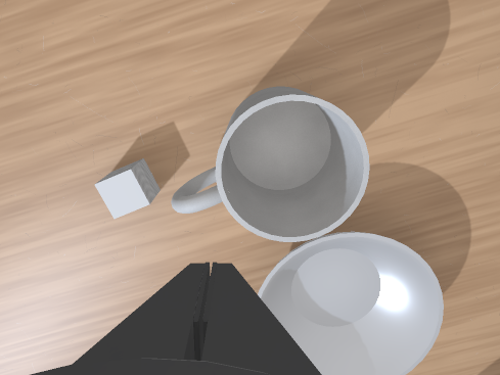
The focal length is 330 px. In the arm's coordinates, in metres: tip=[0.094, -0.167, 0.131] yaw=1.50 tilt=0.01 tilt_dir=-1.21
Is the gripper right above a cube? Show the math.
Cube: at (128, 188)
Going straight down, the gripper lands at: (234, 157)
Error right in the picture ~ -0.069 m
Error up in the picture ~ -0.015 m
Picture right, in the arm's axes = (cos(yaw), sin(yaw)) = (cos(1.50), sin(1.50)) = (0.071, 0.997)
Picture up, in the arm's axes = (-sin(yaw), cos(yaw)) = (-0.997, 0.071)
Move = error right * picture right + error up * picture up = -0.069 * (0.071, 0.997) + (-0.015) * (-0.997, 0.071) = (0.010, -0.070) m
Goal = tip + move = (0.094, -0.167) + (0.010, -0.070) = (0.104, -0.237) m
Length of the move = sqrt(0.010**2 + (-0.070)**2) = 0.071 m
Lined up (within 0.02 m)? 0.071 >= 0.02, so no
